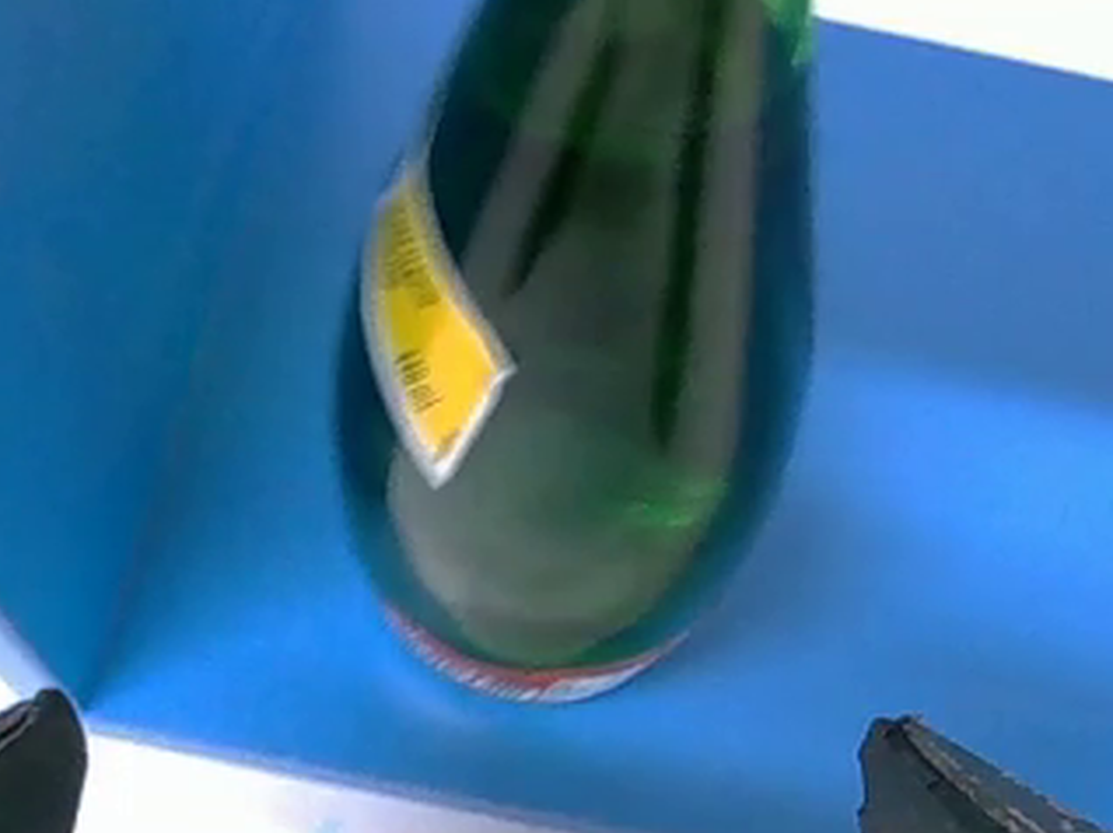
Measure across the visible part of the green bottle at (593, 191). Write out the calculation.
Real size ≈ 5.1 cm
Edges: (402, 162), (810, 225)
Size in pixels = √((810 − 402)² + (225 − 162)²) = 413 px
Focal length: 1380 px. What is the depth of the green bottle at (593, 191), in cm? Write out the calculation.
Depth = focal length × real size / size in pixels = 1380 × 5.1 / 413 = 17.0 cm
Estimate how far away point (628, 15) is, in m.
0.13
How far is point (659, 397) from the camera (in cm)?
17.5
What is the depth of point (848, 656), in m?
0.27
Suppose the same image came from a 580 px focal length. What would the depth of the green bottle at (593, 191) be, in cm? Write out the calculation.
Depth = focal length × real size / size in pixels = 580 × 5.1 / 413 = 7.2 cm
